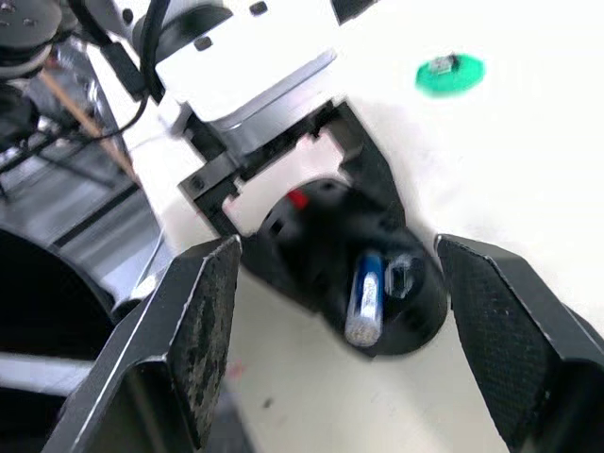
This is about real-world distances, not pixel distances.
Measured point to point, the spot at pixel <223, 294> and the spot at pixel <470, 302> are 5.6 cm apart.
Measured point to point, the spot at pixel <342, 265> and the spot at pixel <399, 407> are 6.1 cm apart.
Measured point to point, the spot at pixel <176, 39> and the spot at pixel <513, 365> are 15.6 cm apart.
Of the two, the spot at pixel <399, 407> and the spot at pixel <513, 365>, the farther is the spot at pixel <399, 407>.
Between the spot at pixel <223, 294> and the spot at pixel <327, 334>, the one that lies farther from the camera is the spot at pixel <327, 334>.
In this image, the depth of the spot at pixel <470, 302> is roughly 8.3 cm.
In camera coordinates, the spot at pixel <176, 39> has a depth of 14.7 cm.
